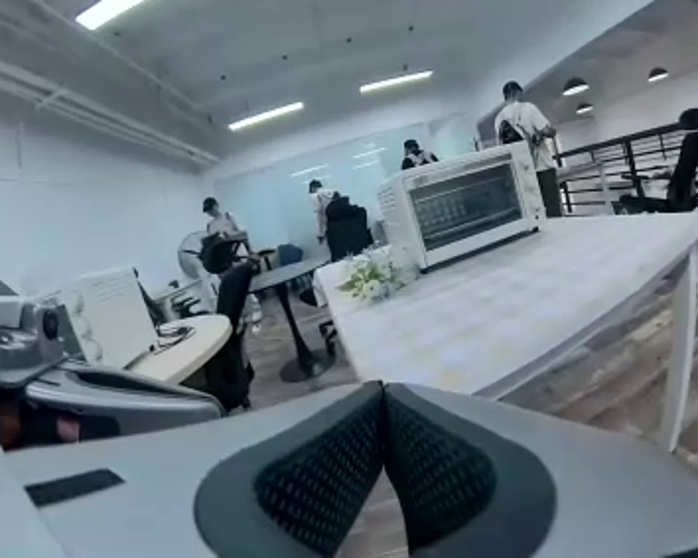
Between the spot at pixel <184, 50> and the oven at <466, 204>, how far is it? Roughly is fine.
4.7 m.
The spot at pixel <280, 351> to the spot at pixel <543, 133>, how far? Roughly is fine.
3.1 m.
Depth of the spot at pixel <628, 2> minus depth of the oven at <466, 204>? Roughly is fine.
0.6 m.
